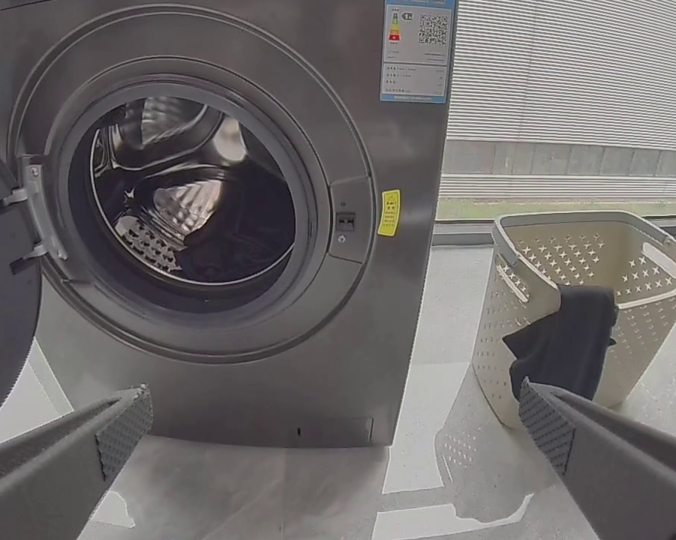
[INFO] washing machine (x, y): 238,27
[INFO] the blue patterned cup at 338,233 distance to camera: can't see any blue patterned cup
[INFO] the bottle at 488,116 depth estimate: not found
